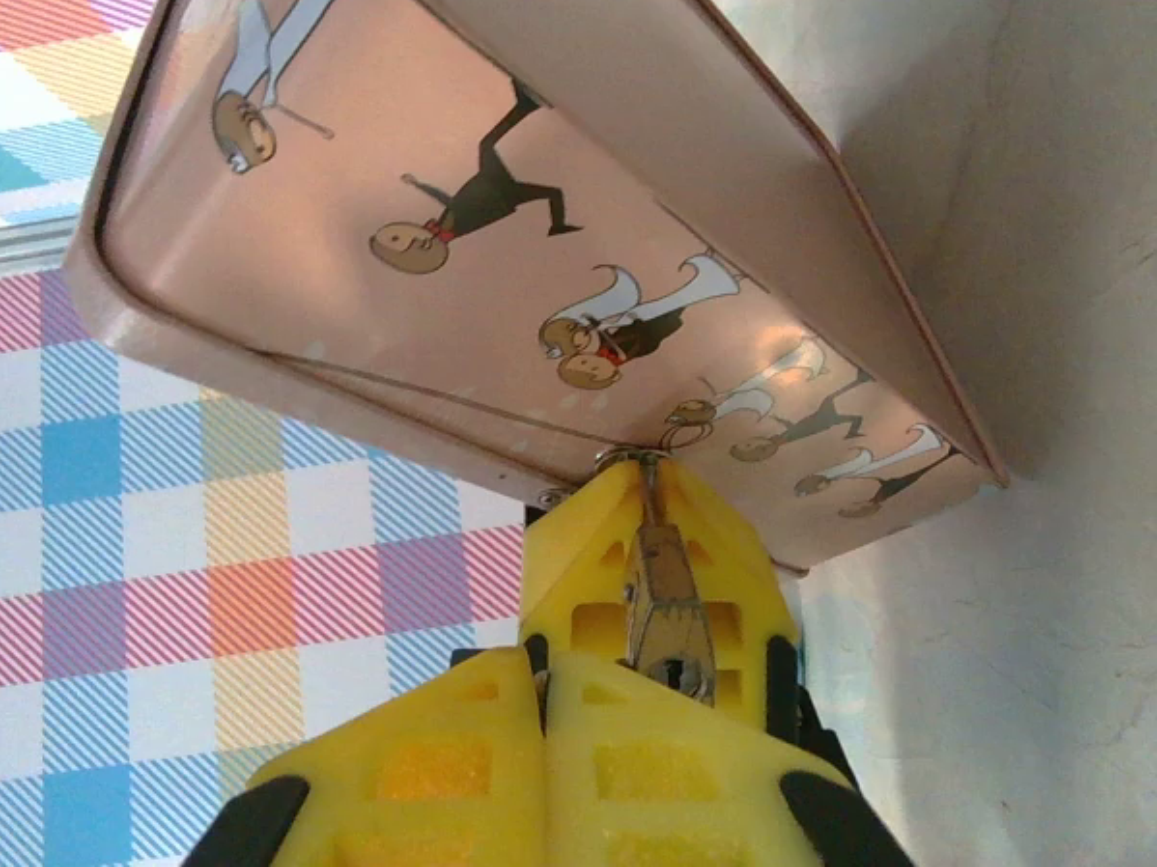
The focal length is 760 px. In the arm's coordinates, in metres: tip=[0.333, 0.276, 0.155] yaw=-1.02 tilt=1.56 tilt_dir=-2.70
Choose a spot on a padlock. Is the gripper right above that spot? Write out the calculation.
Padlock: pixel (671, 616)
Going straight down, the gripper lands: right of the image
Error right in the image ≈ 0.009 m, after correcting for the viewing angle (in raw pixels, the point is left of the landing spot)
Error up in the image ≈ -0.024 m
Image right, in the arm's axes = (cos(yaw), sin(yaw)) = (cos(-1.02), sin(-1.02)) = (0.523, -0.852)
Image up, in the arm's axes = (-sin(yaw), cos(yaw)) = (0.852, 0.523)
Move = error right × image right + error up × image up = 0.009 × (0.523, -0.852) + (-0.024) × (0.852, 0.523) = (-0.016, -0.020) m
Target = tip + move = (0.333, 0.276) + (-0.016, -0.020) = (0.317, 0.256) m
Distance to move = √((-0.016)² + (-0.020)²) = 0.026 m
Lined up (within 0.02 m)? 0.026 ≥ 0.02, so no
